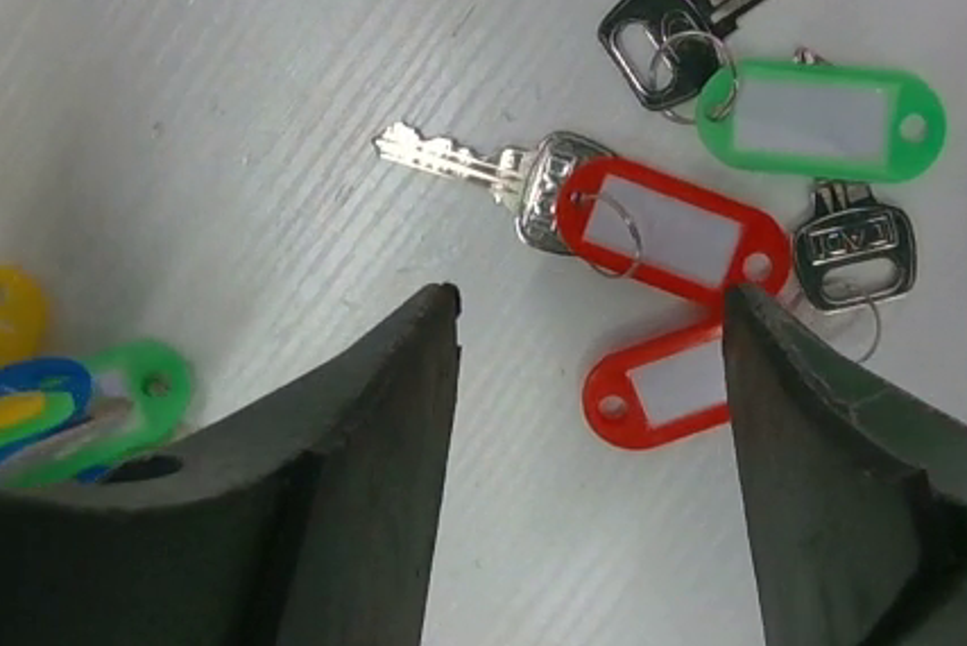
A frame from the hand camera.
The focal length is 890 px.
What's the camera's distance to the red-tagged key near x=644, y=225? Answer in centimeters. Approximately 18 cm.
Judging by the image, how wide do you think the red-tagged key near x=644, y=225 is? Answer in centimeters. That'd be about 2 cm.
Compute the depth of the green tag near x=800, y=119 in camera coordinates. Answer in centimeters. Looks like 17 cm.
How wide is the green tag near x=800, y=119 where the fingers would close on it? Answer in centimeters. It's about 2 cm across.
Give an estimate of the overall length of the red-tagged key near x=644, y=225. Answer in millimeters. That's around 49 mm.
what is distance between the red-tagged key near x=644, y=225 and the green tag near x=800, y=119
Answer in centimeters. Around 4 cm, point to point.
